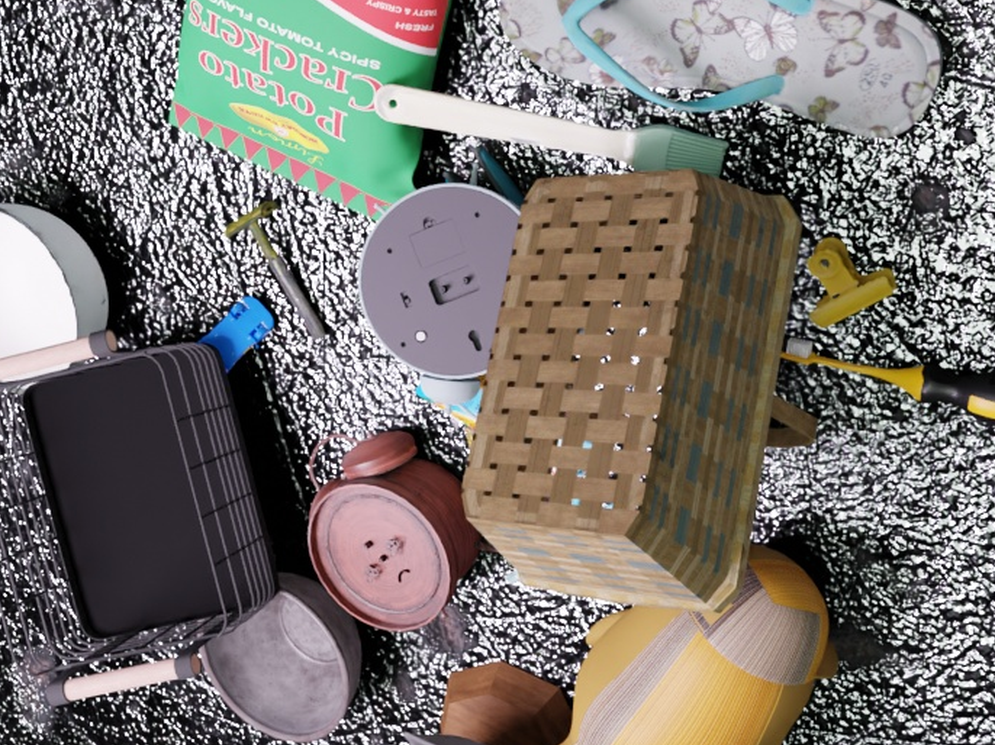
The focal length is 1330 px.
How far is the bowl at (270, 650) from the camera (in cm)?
107.6
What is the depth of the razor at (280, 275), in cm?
97.9
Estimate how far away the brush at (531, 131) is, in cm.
81.1
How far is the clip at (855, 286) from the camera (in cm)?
79.6
